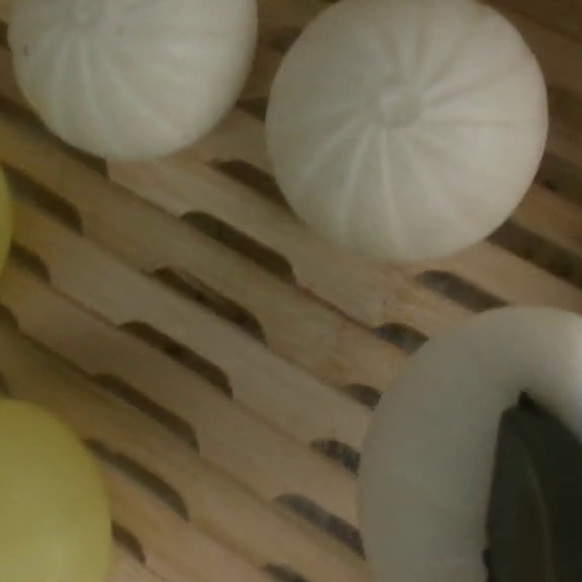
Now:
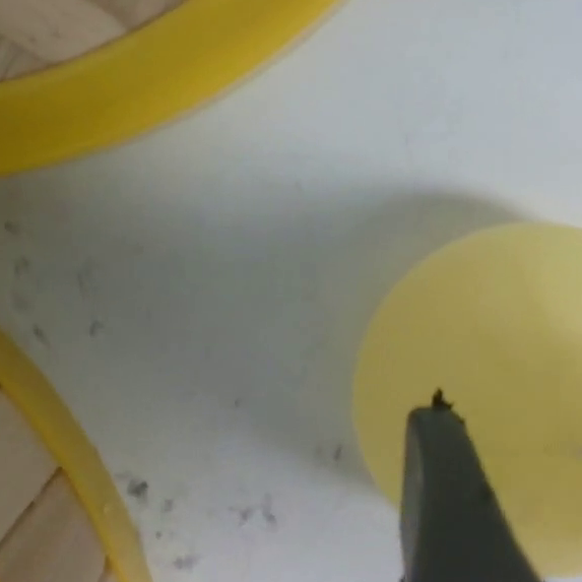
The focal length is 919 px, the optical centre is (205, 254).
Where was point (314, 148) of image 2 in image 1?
out of view
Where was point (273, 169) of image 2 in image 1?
out of view
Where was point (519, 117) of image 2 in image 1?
out of view
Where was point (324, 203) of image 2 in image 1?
out of view
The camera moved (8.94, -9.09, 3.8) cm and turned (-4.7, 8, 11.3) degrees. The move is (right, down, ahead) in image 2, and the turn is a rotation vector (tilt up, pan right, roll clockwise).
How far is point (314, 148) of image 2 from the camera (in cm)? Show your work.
In image 1: out of view, so can't triangulate
Depth ≈ 16.0 cm
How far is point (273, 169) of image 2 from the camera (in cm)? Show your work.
In image 1: out of view, so can't triangulate
Depth ≈ 16.2 cm
